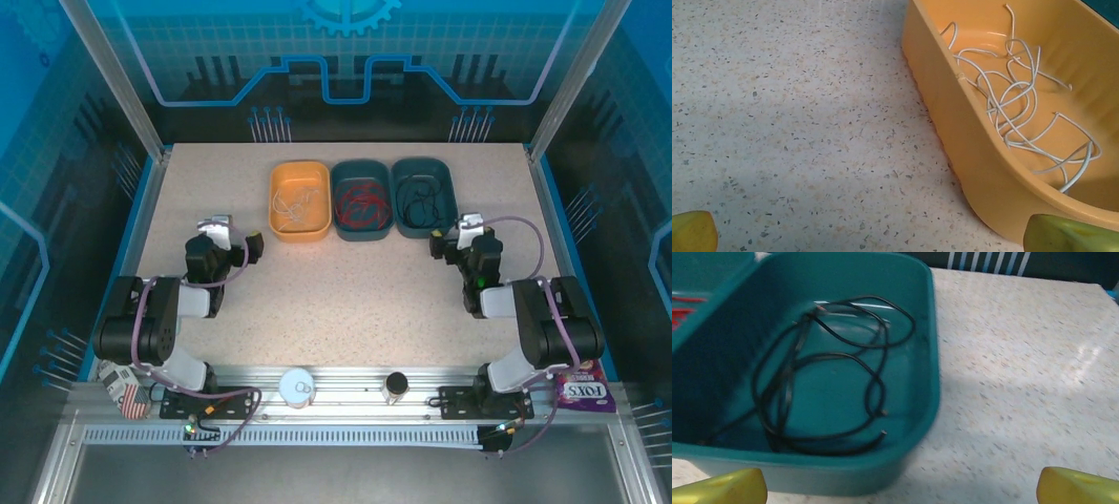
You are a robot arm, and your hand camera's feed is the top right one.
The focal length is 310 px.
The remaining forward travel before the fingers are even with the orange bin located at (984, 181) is 6.4 cm.
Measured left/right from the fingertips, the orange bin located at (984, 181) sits 6.1 cm right.
